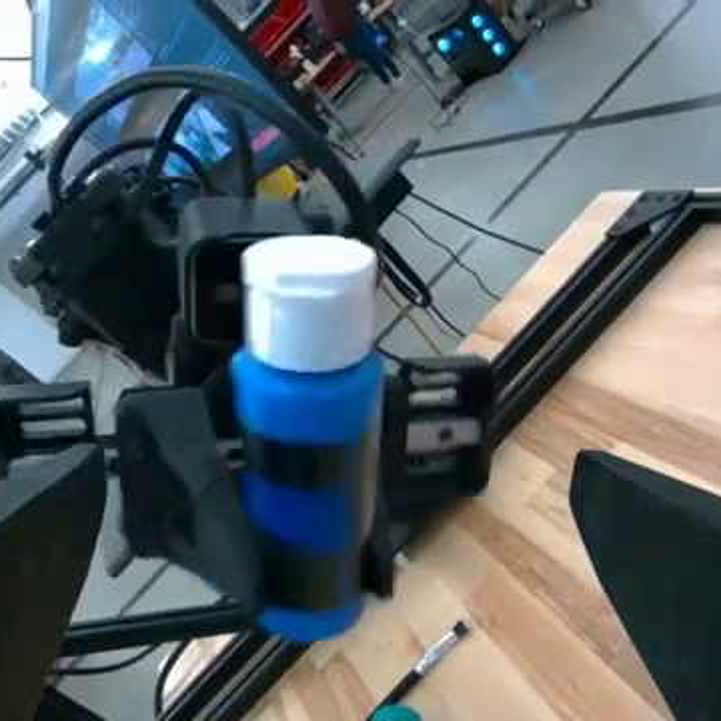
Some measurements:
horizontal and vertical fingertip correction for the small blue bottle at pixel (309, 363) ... 1 centimetre to the left, 1 centimetre up
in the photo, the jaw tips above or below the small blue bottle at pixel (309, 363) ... below
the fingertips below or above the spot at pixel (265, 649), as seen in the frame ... above
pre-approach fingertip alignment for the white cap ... 1 centimetre to the left, 3 centimetres up
